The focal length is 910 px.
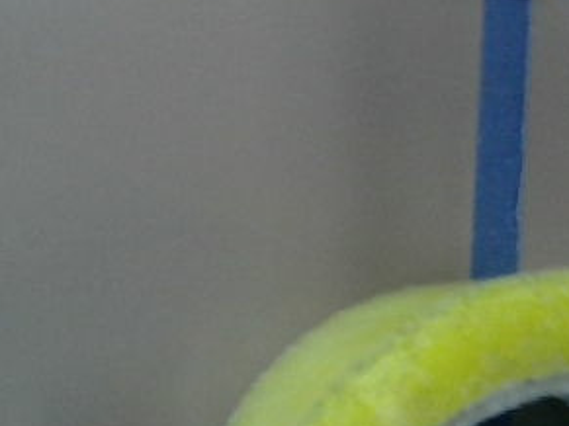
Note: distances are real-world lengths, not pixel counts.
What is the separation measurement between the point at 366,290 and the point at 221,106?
0.04m

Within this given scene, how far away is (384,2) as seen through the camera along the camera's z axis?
0.612 ft

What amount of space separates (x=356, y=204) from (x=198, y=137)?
1.32 inches

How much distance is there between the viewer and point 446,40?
0.19 metres

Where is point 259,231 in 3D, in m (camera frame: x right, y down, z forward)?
(-0.005, 0.004, 0.176)

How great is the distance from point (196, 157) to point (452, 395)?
7.3 centimetres

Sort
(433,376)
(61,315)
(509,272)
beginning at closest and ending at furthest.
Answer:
1. (433,376)
2. (61,315)
3. (509,272)

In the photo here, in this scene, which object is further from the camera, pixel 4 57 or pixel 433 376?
pixel 4 57

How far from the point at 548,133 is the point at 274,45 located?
5.8cm

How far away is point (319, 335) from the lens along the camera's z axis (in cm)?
16.6

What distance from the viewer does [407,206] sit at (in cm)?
18.3

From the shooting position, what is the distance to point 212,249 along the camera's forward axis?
0.17 metres

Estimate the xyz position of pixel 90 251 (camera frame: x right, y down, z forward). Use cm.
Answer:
(-3.6, 0.7, 16.8)

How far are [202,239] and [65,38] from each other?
46 millimetres

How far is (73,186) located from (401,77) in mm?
68

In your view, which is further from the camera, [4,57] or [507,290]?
[4,57]

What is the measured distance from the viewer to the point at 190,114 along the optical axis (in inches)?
6.91

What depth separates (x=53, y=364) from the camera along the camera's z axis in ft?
0.54

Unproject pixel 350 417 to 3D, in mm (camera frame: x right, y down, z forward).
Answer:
(9, 28, 123)

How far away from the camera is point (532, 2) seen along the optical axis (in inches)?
7.62

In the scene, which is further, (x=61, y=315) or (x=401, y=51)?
(x=401, y=51)

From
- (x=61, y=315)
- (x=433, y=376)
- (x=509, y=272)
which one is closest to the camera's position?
(x=433, y=376)

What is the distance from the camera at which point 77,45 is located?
0.17 meters
